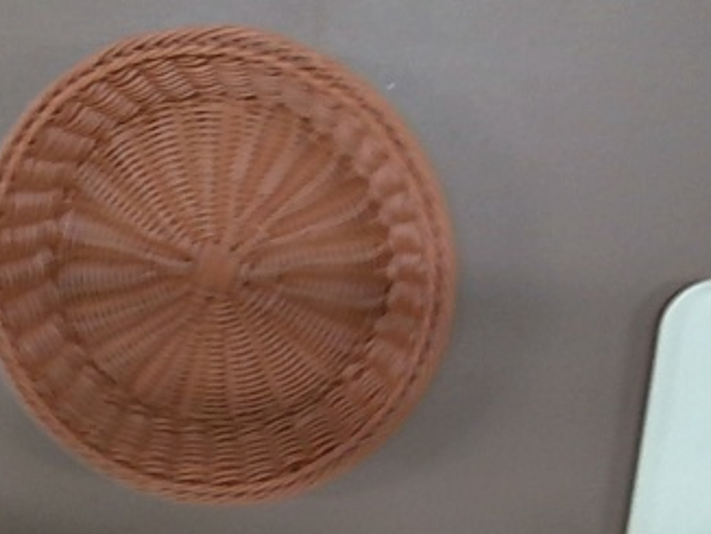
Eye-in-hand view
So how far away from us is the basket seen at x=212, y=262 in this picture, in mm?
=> 548 millimeters
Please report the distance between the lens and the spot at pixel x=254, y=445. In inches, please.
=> 21.7 inches
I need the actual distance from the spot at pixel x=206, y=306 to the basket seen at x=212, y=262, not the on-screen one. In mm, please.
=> 30 millimeters
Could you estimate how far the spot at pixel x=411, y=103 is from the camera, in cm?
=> 54.8 centimeters
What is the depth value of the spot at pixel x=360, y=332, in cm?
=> 55.5 centimeters
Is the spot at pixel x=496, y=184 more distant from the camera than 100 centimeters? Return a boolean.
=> False
